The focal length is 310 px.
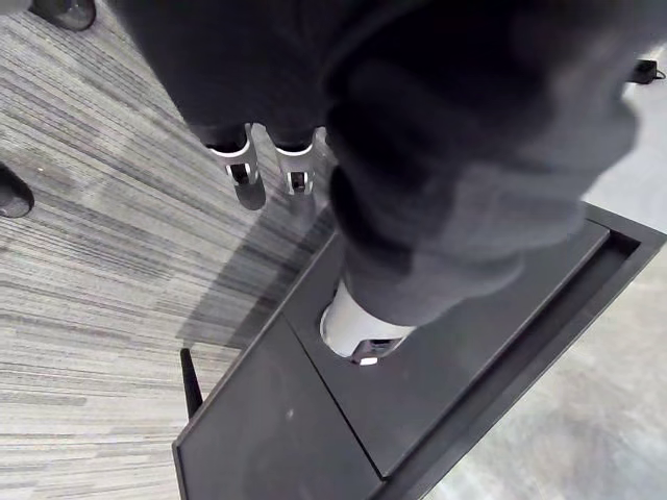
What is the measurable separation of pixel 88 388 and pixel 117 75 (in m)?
0.682

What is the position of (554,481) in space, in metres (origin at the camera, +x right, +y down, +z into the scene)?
(0.180, 0.187, 0.268)

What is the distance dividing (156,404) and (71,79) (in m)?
0.792

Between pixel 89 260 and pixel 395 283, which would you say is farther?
pixel 89 260

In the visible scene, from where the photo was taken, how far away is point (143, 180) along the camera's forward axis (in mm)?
569

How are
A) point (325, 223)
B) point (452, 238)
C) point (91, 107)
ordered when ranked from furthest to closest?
point (325, 223)
point (91, 107)
point (452, 238)

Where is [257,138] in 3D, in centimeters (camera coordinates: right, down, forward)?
(-17.4, -25.0, 63.3)

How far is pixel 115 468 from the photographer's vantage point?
2.991ft

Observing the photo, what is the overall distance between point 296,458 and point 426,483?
192 millimetres

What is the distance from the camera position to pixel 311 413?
1.474 feet

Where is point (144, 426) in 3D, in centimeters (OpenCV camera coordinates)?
(-56.5, 46.4, 88.9)

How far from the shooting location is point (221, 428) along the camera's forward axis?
1.842ft

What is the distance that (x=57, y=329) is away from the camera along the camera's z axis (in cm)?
63.0

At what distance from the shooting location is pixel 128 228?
600mm

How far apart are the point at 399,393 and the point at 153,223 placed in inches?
21.87

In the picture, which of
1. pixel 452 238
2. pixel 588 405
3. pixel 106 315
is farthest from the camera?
pixel 106 315

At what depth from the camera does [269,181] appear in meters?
0.700

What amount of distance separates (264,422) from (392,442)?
9.16 inches

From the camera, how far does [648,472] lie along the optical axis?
236 mm

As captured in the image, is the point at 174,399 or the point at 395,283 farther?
the point at 174,399

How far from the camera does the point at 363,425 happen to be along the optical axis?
1.291 ft

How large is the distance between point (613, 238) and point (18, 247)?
0.836 meters

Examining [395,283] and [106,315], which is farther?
[106,315]
